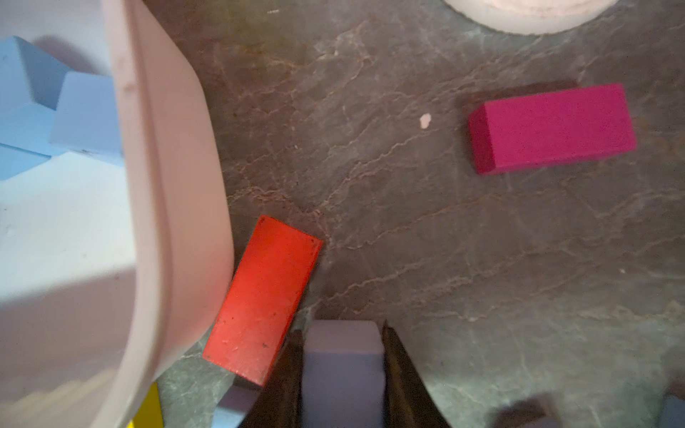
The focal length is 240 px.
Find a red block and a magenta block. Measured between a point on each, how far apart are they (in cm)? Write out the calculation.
Red block: at (263, 300), depth ~ 10.0 cm
Magenta block: at (552, 127), depth ~ 10.3 cm
Gap across the image ~ 14.1 cm
Depth gap = 10.3 - 10.0 = 0.3 cm
Straight-line distance = sqrt(gap across the image**2 + depth gap**2) = sqrt(14.1**2 + 0.3**2) = 14.1 cm
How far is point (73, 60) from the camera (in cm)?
11.7
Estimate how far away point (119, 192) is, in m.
0.119
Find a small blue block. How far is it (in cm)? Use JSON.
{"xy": [343, 371], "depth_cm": 7.7}
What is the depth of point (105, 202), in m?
0.119
